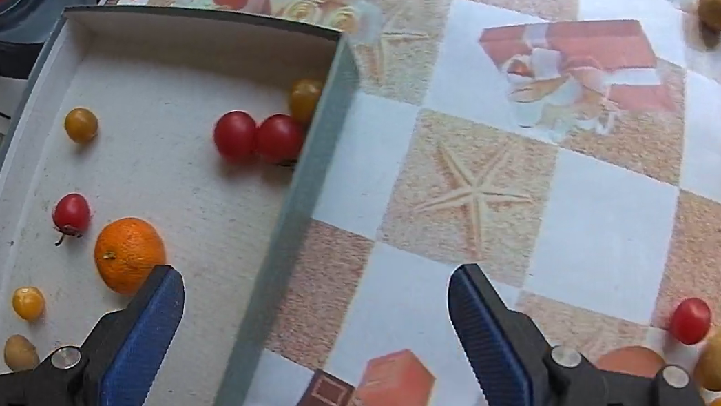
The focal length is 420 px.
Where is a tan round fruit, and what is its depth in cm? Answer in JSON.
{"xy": [21, 354], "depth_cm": 19.4}
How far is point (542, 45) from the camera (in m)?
0.177
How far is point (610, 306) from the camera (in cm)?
13.8
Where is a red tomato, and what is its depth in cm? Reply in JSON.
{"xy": [235, 130], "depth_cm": 18.9}
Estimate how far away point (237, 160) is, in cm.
20.4
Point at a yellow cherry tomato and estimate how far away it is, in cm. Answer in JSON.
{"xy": [299, 109], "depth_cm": 18.5}
